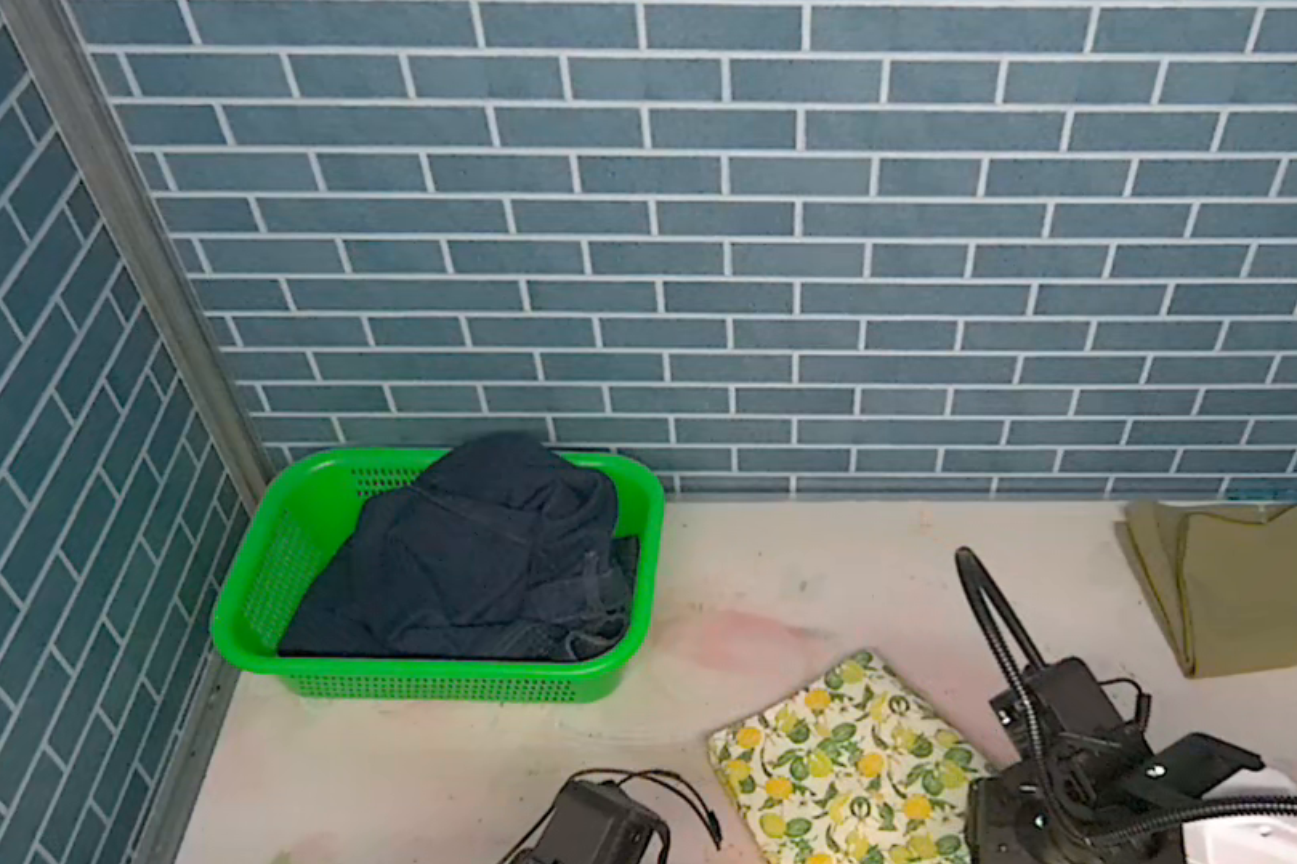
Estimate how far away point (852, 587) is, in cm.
117.8
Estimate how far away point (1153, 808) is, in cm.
62.9
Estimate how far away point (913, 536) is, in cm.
122.0
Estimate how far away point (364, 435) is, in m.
1.215
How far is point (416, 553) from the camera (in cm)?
111.8
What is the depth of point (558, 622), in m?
1.069
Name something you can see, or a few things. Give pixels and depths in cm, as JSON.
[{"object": "dark navy skirt", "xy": [507, 549], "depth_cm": 110.9}, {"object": "olive green skirt", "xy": [1284, 584], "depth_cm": 115.4}, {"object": "green plastic basket", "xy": [295, 505], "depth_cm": 113.0}]
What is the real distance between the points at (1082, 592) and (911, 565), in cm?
17.2
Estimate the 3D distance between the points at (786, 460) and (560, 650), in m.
0.353
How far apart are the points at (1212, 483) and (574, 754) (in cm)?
73.9
